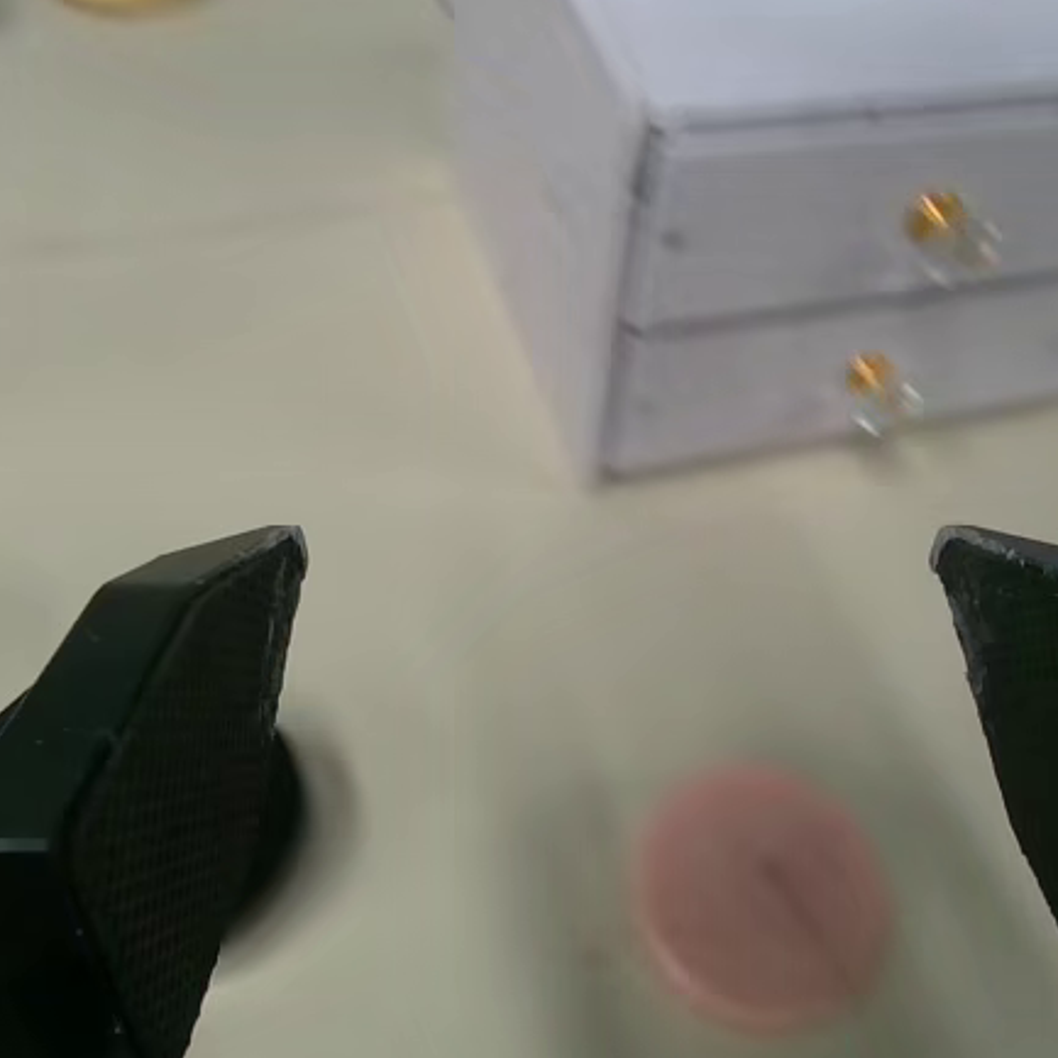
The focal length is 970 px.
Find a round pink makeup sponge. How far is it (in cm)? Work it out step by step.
Position in the image: (763, 907)
Edges: (648, 942), (871, 856)
Apparent size = sqrt((871 - 648)**2 + (942 - 856)**2) = 239 px
Physical size ~ 5.3 cm
Distance from the camera = focal length * physical size / apparent size = 970 * 5.3 / 239 = 21.5 cm
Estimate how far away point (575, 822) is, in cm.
22.5
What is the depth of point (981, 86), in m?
0.22
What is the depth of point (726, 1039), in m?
0.20
